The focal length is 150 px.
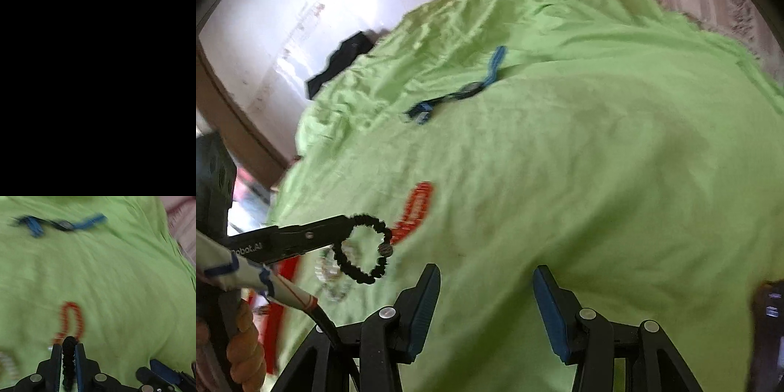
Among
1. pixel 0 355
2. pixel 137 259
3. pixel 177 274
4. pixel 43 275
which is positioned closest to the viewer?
pixel 0 355

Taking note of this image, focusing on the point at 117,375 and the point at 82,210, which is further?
the point at 82,210

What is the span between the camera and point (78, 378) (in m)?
0.08

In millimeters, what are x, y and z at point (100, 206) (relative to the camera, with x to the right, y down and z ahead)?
(19, -258, 394)

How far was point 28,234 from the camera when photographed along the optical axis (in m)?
0.25

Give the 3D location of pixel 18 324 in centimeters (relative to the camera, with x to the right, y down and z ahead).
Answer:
(-9.1, 3.4, 15.4)

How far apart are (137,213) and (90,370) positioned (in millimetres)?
436

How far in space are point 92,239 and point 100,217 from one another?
5.8 cm

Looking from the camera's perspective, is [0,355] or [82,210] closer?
[0,355]

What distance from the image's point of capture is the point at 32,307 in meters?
0.18

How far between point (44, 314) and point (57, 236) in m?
0.18

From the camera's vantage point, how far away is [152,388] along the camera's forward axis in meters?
0.07

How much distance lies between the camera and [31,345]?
0.15 m

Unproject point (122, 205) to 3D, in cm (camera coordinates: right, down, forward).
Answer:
(8.4, -26.1, 38.7)

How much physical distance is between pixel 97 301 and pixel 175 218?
0.56 meters

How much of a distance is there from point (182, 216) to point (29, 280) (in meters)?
0.63

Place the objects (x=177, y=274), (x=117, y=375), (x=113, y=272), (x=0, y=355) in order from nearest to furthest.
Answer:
(x=0, y=355), (x=117, y=375), (x=113, y=272), (x=177, y=274)

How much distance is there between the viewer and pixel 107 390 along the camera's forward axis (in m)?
0.07

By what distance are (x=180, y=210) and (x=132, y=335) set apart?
0.59 m

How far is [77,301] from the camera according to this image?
0.721 ft

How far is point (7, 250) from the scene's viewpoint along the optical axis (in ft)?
0.67

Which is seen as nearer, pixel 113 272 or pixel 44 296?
pixel 44 296

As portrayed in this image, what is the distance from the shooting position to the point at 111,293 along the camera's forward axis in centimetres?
25.9
